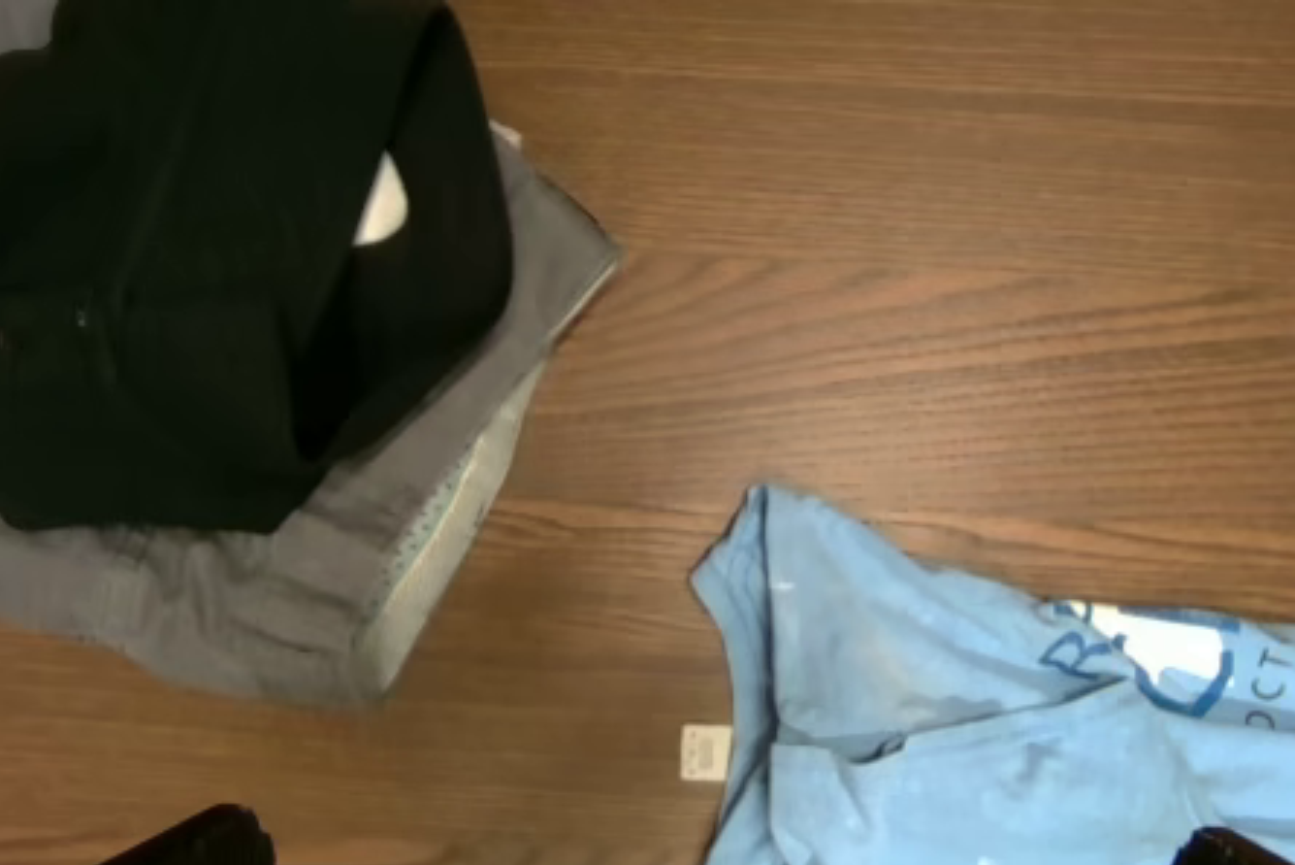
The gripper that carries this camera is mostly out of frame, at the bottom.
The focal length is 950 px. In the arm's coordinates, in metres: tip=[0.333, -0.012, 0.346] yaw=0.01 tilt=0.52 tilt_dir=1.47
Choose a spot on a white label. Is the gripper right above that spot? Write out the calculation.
White label: pixel (705, 738)
Where the gripper would land: (675, 642)
Error right in the image ≈ 0.016 m
Error up in the image ≈ -0.044 m
Image right, in the arm's axes = (cos(yaw), sin(yaw)) = (cos(0.01), sin(0.01)) = (1.000, 0.010)
Image up, in the arm's axes = (-sin(yaw), cos(yaw)) = (-0.010, 1.000)
Move = error right × image right + error up × image up = 0.016 × (1.000, 0.010) + (-0.044) × (-0.010, 1.000) = (0.016, -0.044) m
Goal = tip + move = (0.333, -0.012) + (0.016, -0.044) = (0.349, -0.056) m
Length of the move = √(0.016² + (-0.044)²) = 0.047 m
Lined up (within 0.02 m)? 0.047 ≥ 0.02, so no
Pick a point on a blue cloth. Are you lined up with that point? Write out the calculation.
Blue cloth: pixel (996, 738)
Where the gripper would land: (675, 642)
Error right in the image ≈ 0.146 m
Error up in the image ≈ -0.040 m
Image right, in the arm's axes = (cos(yaw), sin(yaw)) = (cos(0.01), sin(0.01)) = (1.000, 0.010)
Image up, in the arm's axes = (-sin(yaw), cos(yaw)) = (-0.010, 1.000)
Move = error right × image right + error up × image up = 0.146 × (1.000, 0.010) + (-0.040) × (-0.010, 1.000) = (0.146, -0.039) m
Goal = tip + move = (0.333, -0.012) + (0.146, -0.039) = (0.479, -0.051) m
Length of the move = √(0.146² + (-0.039)²) = 0.151 m
Lined up (within 0.02 m)? 0.151 ≥ 0.02, so no
